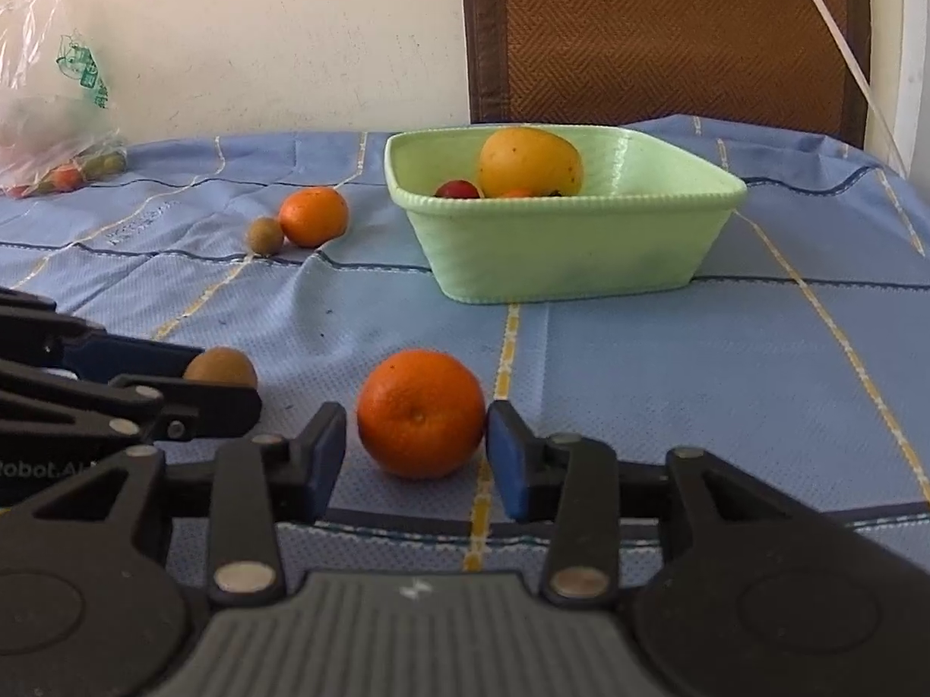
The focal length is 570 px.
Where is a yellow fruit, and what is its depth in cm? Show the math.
Position in the image: (519, 159)
Edges: (477, 162), (581, 160)
Apparent size = sqrt((581 - 477)^2 + (162 - 160)^2) = 104 px
Actual size ≈ 6.0 cm
Depth = focal length * actual size / apparent size = 570 * 6.0 / 104 = 32.9 cm
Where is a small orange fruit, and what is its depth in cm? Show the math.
Position in the image: (422, 409)
Edges: (421, 350), (421, 478)
Apparent size = 478 - 350 = 128 px
Actual size ≈ 3.4 cm
Depth = focal length * actual size / apparent size = 570 * 3.4 / 128 = 15.1 cm
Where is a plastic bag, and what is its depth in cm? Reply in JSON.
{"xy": [16, 121], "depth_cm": 49.2}
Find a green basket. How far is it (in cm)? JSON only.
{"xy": [650, 210], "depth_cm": 22.4}
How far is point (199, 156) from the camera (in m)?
0.567
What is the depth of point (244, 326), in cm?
25.1
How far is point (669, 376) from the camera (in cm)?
20.0
